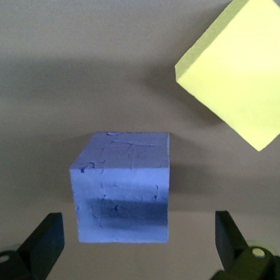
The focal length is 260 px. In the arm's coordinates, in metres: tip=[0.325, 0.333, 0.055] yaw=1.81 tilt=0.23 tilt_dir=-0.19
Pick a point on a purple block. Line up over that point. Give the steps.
Purple block: at (122, 186)
Where the gripper would land: (140, 214)
Error right in the image ≈ -0.009 m
Error up in the image ≈ 0.024 m
Image right, in the arm's axes = (cos(yaw), sin(yaw)) = (cos(1.81), sin(1.81)) = (-0.237, 0.972)
Image up, in the arm's axes = (-sin(yaw), cos(yaw)) = (-0.972, -0.237)
Move = error right × image right + error up × image up = -0.009 × (-0.237, 0.972) + 0.024 × (-0.972, -0.237) = (-0.021, -0.014) m
Target = tip + move = (0.325, 0.333) + (-0.021, -0.014) = (0.304, 0.319) m
Distance to move = √((-0.021)² + (-0.014)²) = 0.025 m
Lined up before moving (within 0.02 m)? 0.025 ≥ 0.02, so no
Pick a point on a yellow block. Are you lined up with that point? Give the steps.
Yellow block: at (262, 70)
Where the gripper would land: (140, 214)
Error right in the image ≈ 0.065 m
Error up in the image ≈ 0.091 m
Image right, in the arm's axes = (cos(yaw), sin(yaw)) = (cos(1.81), sin(1.81)) = (-0.237, 0.972)
Image up, in the arm's axes = (-sin(yaw), cos(yaw)) = (-0.972, -0.237)
Move = error right × image right + error up × image up = 0.065 × (-0.237, 0.972) + 0.091 × (-0.972, -0.237) = (-0.104, 0.042) m
Target = tip + move = (0.325, 0.333) + (-0.104, 0.042) = (0.221, 0.375) m
Distance to move = √((-0.104)² + 0.042²) = 0.112 m
Lined up (within 0.02 m)? 0.112 ≥ 0.02, so no
